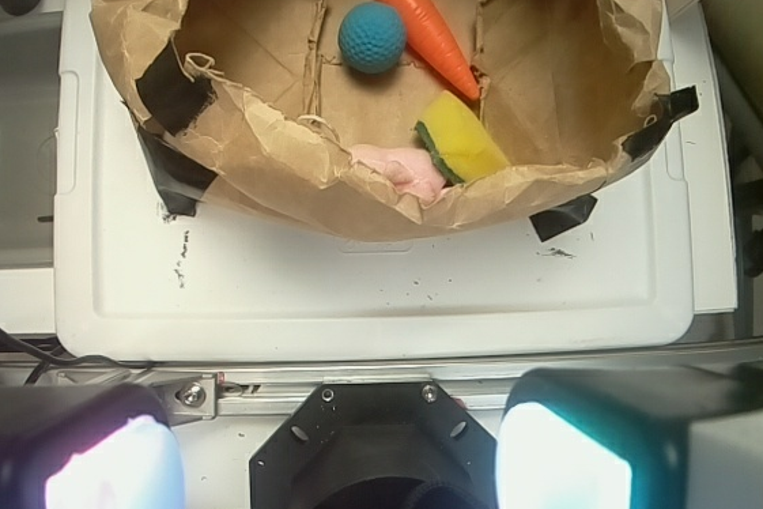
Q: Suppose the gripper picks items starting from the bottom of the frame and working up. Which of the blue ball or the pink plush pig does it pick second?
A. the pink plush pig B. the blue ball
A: B
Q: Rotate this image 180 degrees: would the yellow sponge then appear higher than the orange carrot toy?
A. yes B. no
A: A
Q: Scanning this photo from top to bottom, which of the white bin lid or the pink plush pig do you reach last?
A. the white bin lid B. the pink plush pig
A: A
